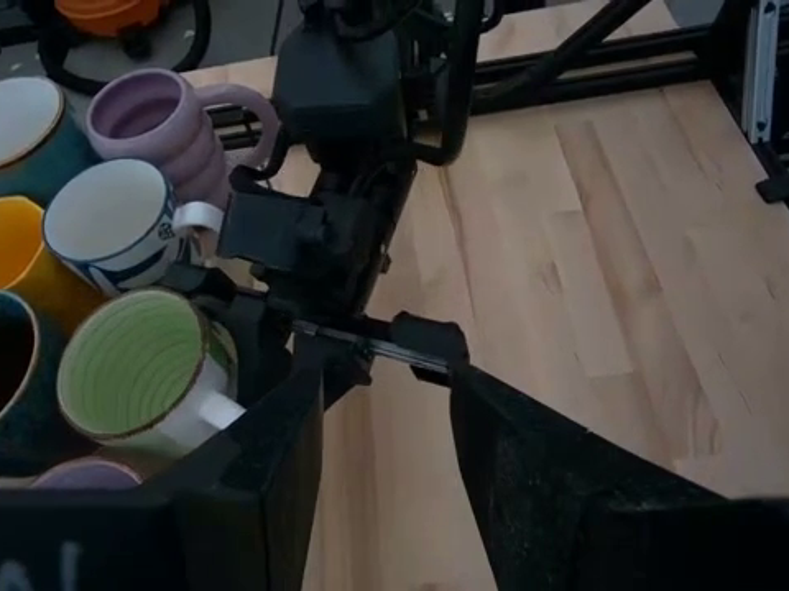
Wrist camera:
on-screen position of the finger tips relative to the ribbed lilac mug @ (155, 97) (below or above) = below
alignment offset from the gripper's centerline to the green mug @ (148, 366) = 0.117 m left, then 0.075 m down
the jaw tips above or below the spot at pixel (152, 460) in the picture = above
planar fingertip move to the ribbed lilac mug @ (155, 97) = 0.156 m left, then 0.063 m up
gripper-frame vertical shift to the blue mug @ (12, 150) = 0.029 m up
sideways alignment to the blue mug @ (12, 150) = 0.237 m left
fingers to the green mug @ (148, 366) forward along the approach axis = 0.159 m
